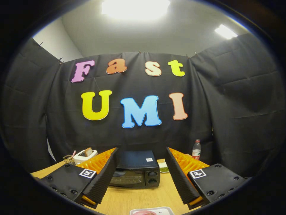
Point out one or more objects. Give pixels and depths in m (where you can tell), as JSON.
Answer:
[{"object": "white toaster", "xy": [82, 157], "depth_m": 0.424}, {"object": "clear bottle", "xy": [196, 150]}, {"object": "table", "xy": [142, 197]}, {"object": "white tray", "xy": [157, 210]}, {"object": "oven", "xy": [137, 172], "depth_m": 0.309}]

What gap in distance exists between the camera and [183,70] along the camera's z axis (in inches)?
41.70

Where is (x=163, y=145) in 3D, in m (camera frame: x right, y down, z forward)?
(0.184, 0.389, 0.808)

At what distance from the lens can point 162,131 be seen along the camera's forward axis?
83.9 cm

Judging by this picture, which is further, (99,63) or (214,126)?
(99,63)

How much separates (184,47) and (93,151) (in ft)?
8.80

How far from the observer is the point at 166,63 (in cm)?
106.3

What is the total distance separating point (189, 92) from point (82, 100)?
1131 mm

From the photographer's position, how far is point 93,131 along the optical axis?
0.78 meters

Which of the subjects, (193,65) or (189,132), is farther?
(193,65)

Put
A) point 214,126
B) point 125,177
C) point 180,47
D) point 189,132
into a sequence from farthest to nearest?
1. point 180,47
2. point 189,132
3. point 214,126
4. point 125,177

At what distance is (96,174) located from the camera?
0.204 feet

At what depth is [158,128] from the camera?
0.84m

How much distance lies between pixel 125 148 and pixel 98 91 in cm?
67.5

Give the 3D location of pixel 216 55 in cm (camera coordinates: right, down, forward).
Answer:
(78.6, -67.0, 67.6)

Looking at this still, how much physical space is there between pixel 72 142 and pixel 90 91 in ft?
2.00

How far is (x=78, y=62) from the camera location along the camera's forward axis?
963mm

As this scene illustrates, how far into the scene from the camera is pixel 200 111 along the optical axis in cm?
86.4
